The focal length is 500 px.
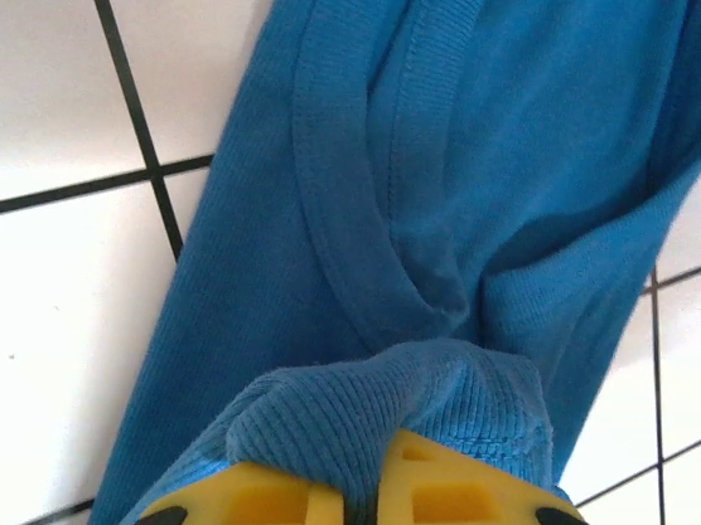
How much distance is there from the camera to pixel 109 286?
15.4 cm

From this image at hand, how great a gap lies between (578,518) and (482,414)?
0.107 feet

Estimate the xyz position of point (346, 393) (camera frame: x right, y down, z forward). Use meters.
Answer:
(-0.001, 0.020, 0.075)

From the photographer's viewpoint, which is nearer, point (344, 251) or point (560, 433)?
point (344, 251)

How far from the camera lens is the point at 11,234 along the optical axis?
143 millimetres

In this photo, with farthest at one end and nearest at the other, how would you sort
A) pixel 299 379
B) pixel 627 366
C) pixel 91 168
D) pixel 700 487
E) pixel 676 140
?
pixel 700 487, pixel 627 366, pixel 676 140, pixel 91 168, pixel 299 379

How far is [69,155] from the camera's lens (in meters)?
0.145

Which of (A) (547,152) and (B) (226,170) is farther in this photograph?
(A) (547,152)

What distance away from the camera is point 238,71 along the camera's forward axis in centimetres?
15.6

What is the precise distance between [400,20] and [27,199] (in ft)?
0.414

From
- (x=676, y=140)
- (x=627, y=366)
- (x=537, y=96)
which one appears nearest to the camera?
(x=537, y=96)

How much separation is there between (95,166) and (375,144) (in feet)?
0.284

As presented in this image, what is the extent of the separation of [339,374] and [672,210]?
0.627 feet

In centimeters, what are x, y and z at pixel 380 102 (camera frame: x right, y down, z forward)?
(1.0, -5.2, 16.4)

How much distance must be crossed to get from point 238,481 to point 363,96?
0.126 metres

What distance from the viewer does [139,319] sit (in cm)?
15.9

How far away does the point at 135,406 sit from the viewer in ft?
0.509

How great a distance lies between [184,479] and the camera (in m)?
0.080

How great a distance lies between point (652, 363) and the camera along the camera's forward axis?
24.3 centimetres

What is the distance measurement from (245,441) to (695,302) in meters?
0.256

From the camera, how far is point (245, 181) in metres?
0.157

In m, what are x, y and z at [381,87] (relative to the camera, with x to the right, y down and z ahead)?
(0.010, -0.057, 0.163)

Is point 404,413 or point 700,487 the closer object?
point 404,413
